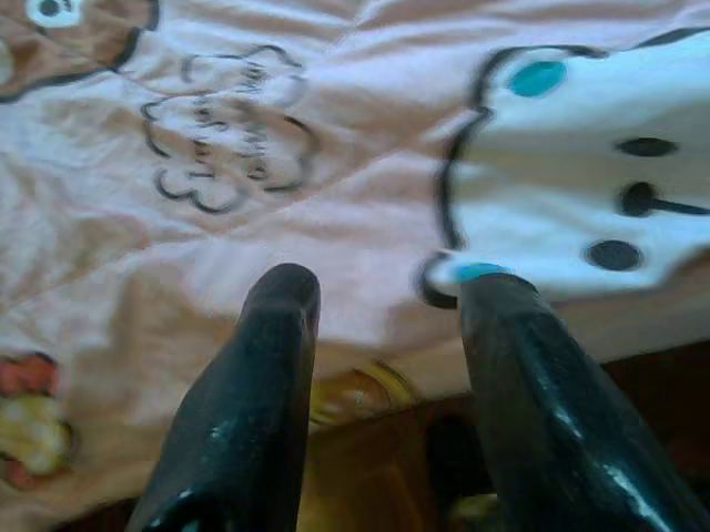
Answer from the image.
am i right that the point at [54, 201] is further from camera than the point at [198, 398] Yes
Depth of the point at [269, 215] from the viewer? Roughly is fine. 12 inches
What is the depth value of the point at [156, 307]? Roughly is fine. 12 inches
